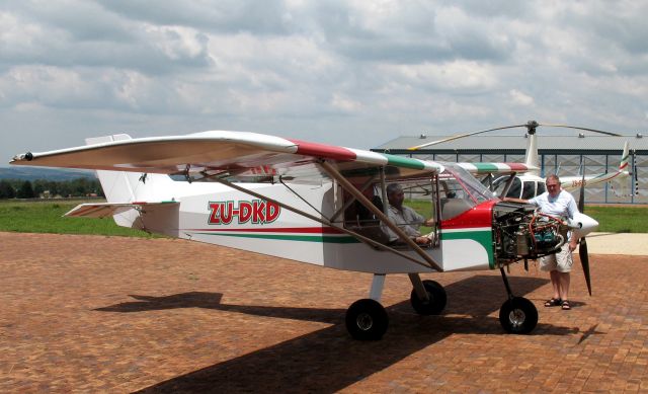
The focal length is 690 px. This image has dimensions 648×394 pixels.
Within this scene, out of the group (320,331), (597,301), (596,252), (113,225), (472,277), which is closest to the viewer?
(320,331)

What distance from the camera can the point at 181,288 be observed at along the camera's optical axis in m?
13.2

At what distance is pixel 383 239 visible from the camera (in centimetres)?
917

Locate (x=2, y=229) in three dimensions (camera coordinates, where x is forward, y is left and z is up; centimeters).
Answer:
(2839, 1327, -134)

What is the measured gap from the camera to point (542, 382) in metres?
6.69

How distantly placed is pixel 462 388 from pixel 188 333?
4.07 metres

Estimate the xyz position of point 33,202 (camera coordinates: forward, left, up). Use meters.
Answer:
(71.12, 30.00, -0.52)

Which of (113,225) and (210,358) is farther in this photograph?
(113,225)

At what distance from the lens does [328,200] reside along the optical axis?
9.48 meters

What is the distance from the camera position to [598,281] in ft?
44.5

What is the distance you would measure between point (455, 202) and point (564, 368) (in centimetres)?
259

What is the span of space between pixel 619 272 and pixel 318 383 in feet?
33.2

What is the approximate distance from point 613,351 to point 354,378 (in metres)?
3.13

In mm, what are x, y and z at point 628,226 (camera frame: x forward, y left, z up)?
(28750, -12721, -1228)

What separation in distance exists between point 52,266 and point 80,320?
655cm

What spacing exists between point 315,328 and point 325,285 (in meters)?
3.87

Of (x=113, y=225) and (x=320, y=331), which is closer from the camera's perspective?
(x=320, y=331)

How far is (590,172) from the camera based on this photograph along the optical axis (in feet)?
187

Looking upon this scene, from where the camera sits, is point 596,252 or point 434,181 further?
point 596,252

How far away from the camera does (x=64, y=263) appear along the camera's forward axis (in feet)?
54.3

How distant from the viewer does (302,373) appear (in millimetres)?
7223

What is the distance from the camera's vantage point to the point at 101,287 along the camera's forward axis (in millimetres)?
13188

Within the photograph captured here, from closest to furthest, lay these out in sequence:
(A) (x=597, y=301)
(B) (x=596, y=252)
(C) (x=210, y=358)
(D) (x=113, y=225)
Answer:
(C) (x=210, y=358) → (A) (x=597, y=301) → (B) (x=596, y=252) → (D) (x=113, y=225)
